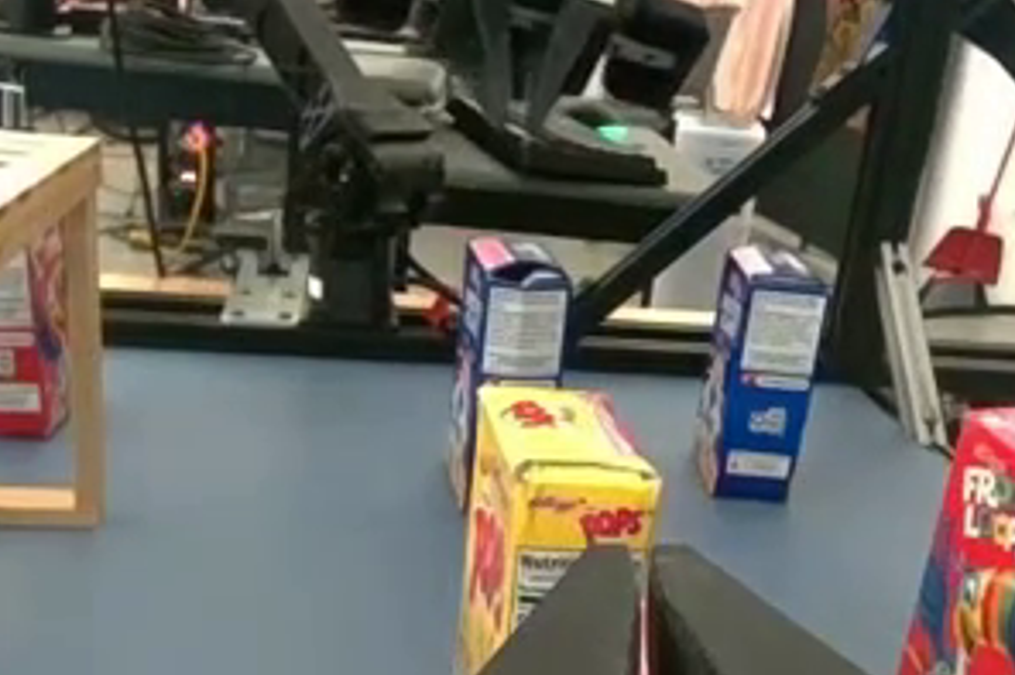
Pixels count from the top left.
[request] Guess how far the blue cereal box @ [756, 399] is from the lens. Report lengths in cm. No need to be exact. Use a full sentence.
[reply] The depth of the blue cereal box @ [756, 399] is 59 cm.
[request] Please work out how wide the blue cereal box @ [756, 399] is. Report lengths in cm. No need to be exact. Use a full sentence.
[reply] To grasp the blue cereal box @ [756, 399], the gripper must open about 5 cm.
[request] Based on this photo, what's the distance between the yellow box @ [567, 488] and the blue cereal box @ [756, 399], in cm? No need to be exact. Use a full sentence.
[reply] The actual distance between the yellow box @ [567, 488] and the blue cereal box @ [756, 399] is close to 31 cm.
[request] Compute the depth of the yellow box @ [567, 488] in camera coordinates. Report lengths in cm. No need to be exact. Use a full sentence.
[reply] Seen from the camera, the yellow box @ [567, 488] lies at a depth of 30 cm.
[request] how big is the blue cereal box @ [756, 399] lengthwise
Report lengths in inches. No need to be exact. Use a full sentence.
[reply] The actual length of the blue cereal box @ [756, 399] is close to 5 in.
